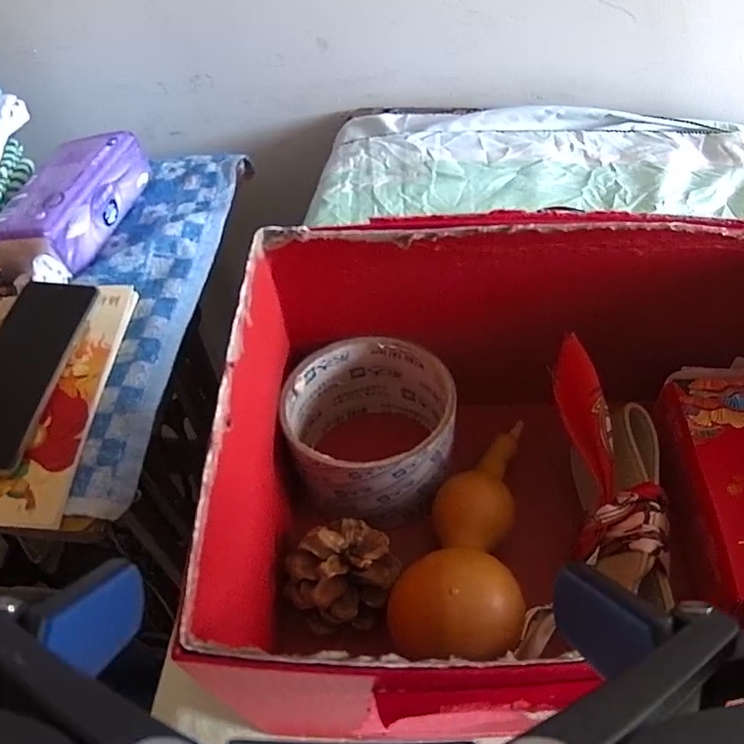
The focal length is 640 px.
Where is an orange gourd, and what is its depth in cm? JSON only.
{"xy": [460, 580], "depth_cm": 24.7}
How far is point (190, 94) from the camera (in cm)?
63.4
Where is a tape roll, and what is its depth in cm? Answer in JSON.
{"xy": [367, 422], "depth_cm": 36.2}
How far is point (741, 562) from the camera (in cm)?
24.5
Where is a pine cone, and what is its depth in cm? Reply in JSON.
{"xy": [340, 572], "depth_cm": 26.5}
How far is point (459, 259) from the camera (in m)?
0.282
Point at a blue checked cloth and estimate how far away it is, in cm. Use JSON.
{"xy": [164, 289], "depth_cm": 48.1}
